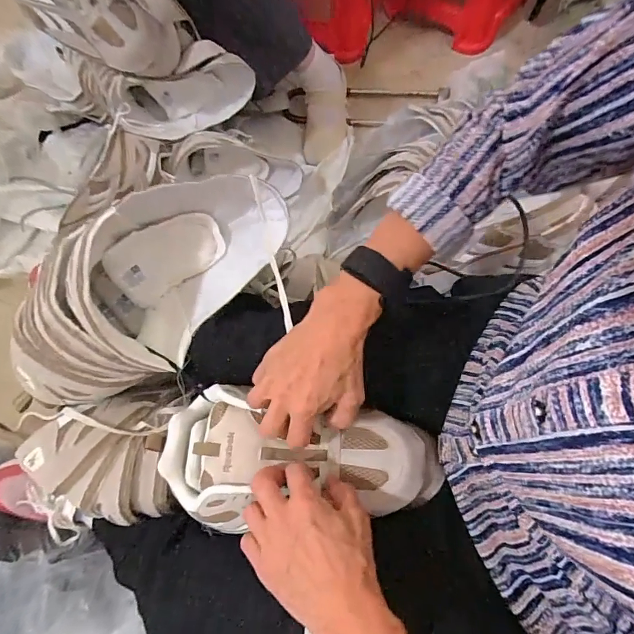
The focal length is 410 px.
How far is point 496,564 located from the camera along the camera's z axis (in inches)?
12.85

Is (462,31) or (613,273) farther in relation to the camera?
(462,31)

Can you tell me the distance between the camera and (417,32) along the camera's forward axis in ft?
3.482

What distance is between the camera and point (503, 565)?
0.327 meters

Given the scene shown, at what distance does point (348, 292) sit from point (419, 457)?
17.4cm

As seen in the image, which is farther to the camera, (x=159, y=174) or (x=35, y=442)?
(x=159, y=174)

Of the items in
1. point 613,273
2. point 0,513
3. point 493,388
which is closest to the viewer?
point 613,273

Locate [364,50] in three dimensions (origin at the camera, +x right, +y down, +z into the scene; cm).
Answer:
(12.3, -69.3, 105.2)

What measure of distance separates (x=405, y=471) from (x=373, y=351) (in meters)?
0.119

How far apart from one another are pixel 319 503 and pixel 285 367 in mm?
109

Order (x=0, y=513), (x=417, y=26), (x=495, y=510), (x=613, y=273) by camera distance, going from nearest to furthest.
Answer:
(x=613, y=273), (x=495, y=510), (x=0, y=513), (x=417, y=26)

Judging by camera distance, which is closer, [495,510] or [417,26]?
[495,510]

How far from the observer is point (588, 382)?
0.195m

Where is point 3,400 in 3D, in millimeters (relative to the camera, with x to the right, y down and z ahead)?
(-578, 154, 748)

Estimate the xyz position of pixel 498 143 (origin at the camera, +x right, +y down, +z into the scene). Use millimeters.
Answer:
(131, -125, 292)

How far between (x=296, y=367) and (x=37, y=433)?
32.6 cm

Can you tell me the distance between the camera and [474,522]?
0.336 m

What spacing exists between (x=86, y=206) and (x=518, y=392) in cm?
77.4

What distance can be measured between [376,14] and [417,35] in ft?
0.422

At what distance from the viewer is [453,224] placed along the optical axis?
311 millimetres

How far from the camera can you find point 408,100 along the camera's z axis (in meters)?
1.022

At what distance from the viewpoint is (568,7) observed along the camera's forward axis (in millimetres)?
925

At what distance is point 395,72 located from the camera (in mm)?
1089
